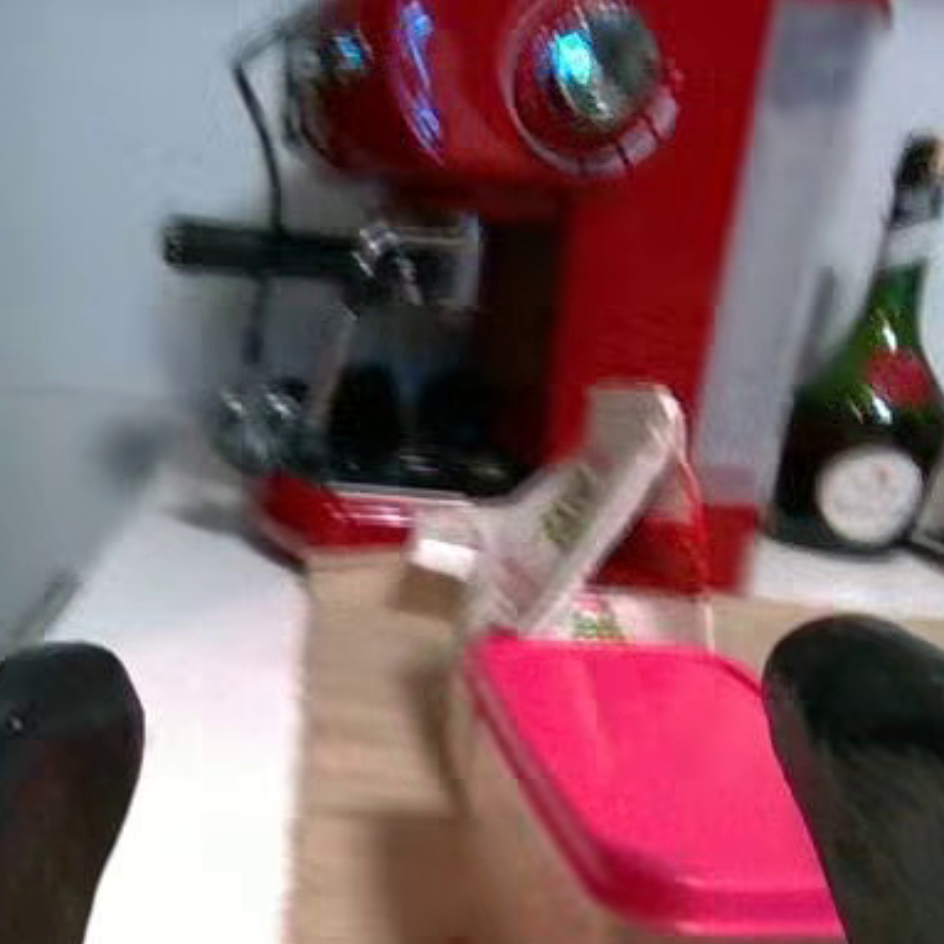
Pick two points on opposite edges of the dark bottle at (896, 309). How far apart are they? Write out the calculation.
True size ≈ 23.5 cm
Edges: (841, 551), (937, 136)
Size in pixels = √((937 - 841)² + (551 - 136)²) = 426 px
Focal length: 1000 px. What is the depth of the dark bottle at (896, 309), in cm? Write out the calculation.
Distance = focal length × true size / size in pixels = 1000 × 23.5 / 426 = 55.2 cm
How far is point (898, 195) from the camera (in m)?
0.561
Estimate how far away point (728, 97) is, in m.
0.408
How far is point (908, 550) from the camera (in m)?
0.617
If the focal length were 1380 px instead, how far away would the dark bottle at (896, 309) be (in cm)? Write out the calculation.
Distance = focal length × true size / size in pixels = 1380 × 23.5 / 426 = 76.1 cm
